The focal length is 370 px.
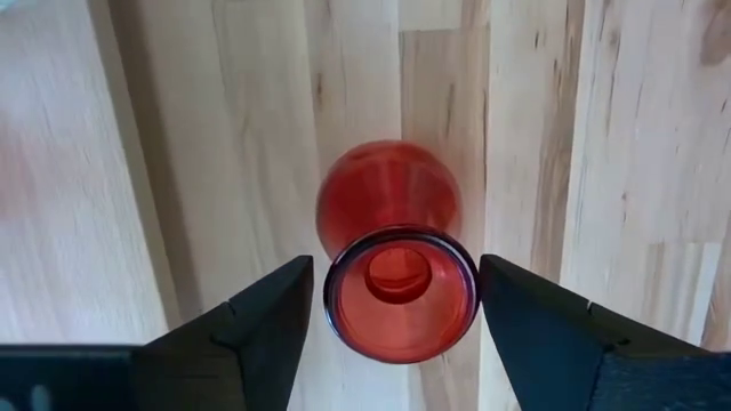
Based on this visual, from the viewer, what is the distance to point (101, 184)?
0.152 m

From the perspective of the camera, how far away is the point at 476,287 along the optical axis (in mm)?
100

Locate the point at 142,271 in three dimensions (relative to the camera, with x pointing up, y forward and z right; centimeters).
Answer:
(-2.7, 16.2, -10.0)

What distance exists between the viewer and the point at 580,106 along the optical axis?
0.185 metres

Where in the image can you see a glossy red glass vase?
(393,247)

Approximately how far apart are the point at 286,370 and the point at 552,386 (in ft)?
0.181

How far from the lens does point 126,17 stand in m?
0.175

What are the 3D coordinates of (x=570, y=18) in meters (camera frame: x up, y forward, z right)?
(0.091, 0.174, 0.096)

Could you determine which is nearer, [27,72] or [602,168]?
[27,72]

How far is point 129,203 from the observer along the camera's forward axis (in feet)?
0.505

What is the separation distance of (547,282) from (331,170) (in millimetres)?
121

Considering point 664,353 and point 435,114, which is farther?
point 435,114

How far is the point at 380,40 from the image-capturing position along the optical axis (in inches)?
7.00

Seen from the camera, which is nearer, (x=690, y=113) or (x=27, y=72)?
(x=27, y=72)

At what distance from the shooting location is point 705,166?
19.2cm

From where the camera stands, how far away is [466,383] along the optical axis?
0.757 feet

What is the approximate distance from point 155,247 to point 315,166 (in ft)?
0.275

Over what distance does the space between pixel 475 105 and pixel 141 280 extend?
0.178 m
